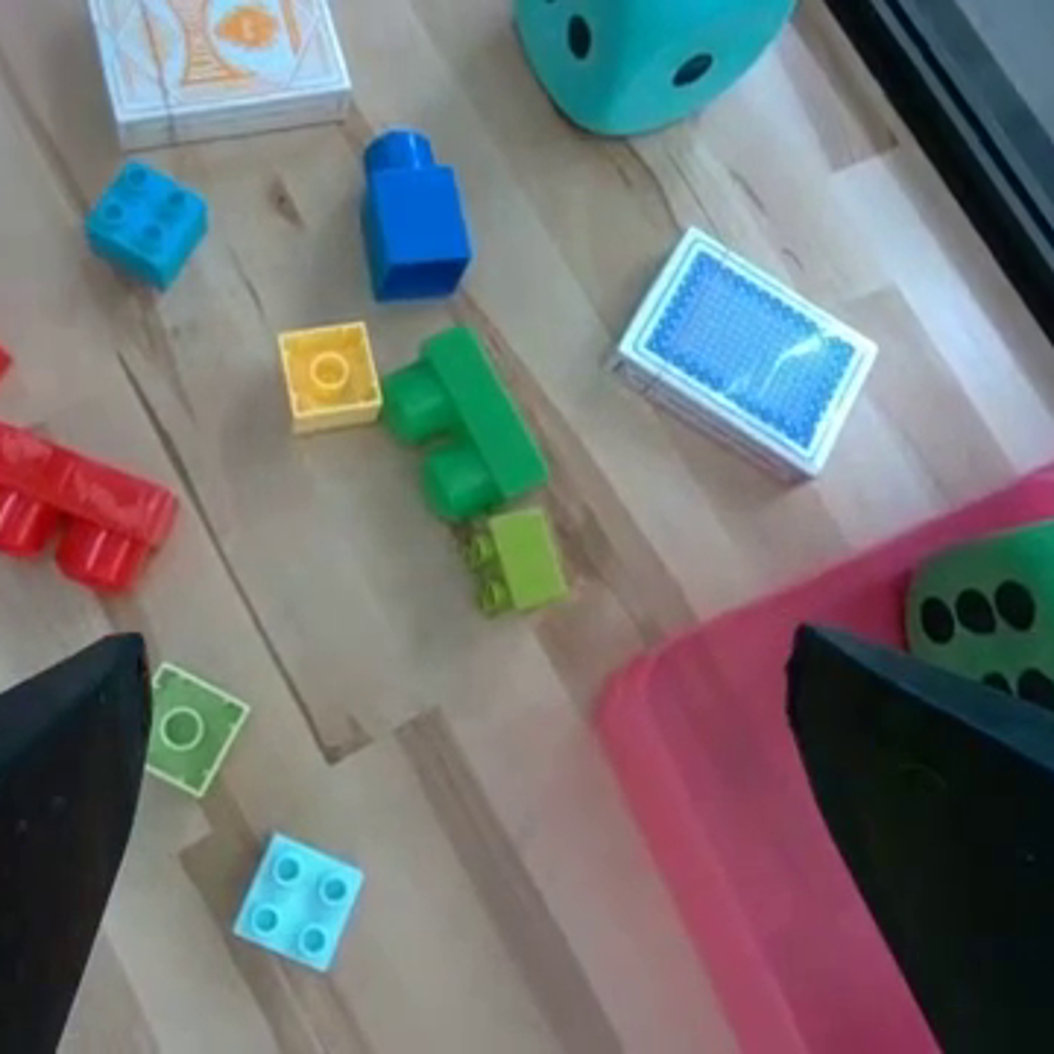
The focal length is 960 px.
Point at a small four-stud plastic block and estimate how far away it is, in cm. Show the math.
Pixel: (305, 888)
Endpoints: (278, 953), (321, 854)
Span in pixels = sqrt((321 - 278)^2 + (953 - 854)^2) = 108 px
True span ≈ 3.2 cm
Depth = focal length * true span / span in pixels = 960 * 3.2 / 108 = 28.4 cm
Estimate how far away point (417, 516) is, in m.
0.353
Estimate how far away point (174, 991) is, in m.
0.304
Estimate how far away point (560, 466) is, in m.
0.366
